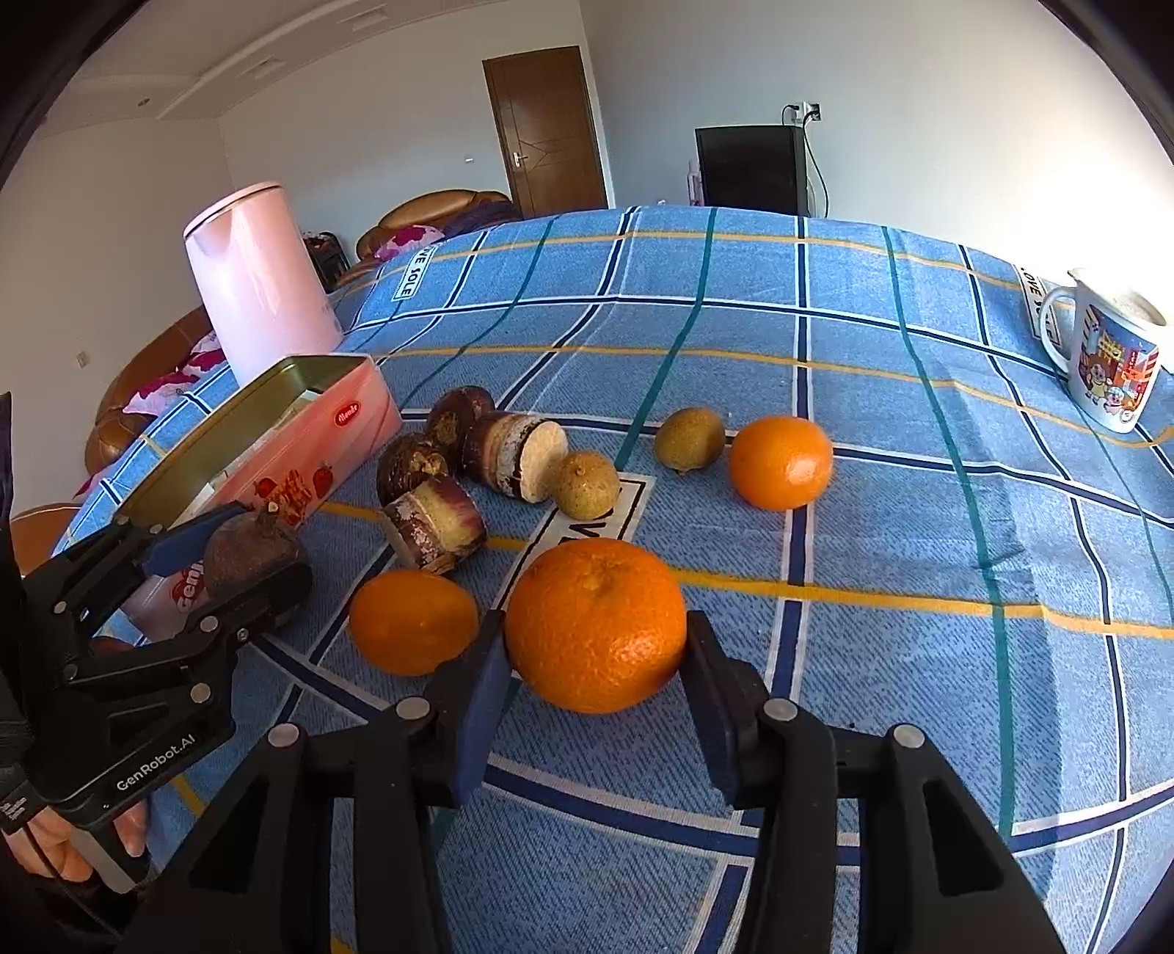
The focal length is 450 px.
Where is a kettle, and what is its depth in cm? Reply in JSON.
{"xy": [257, 293], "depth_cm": 30.9}
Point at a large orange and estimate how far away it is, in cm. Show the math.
Position in the image: (596, 624)
Edges: (503, 626), (686, 626)
Size in pixels = 686 - 503 = 183 px
Real size ≈ 4.3 cm
Depth = focal length * real size / size in pixels = 450 * 4.3 / 183 = 10.6 cm
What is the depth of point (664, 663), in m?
0.098
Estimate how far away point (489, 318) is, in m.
0.349
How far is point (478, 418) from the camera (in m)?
0.179
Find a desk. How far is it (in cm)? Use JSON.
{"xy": [916, 529], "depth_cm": 13.8}
